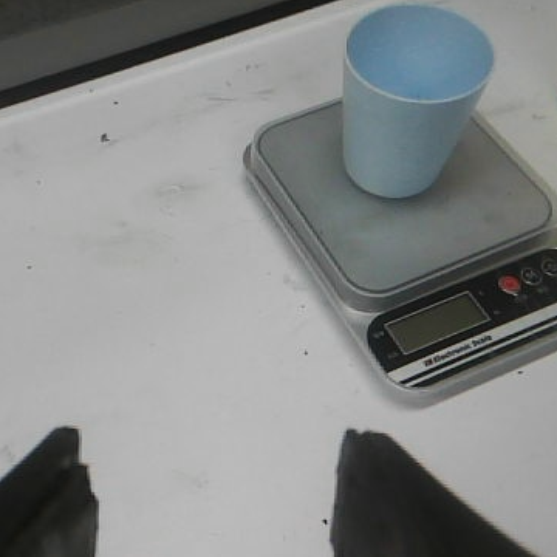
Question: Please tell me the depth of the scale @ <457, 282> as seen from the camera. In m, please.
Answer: About 0.427 m from the camera.

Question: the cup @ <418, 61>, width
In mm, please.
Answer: Just about 69 mm.

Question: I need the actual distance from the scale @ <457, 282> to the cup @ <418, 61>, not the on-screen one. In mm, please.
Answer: 124 mm or so.

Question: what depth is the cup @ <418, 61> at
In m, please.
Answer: 0.421 m or so.

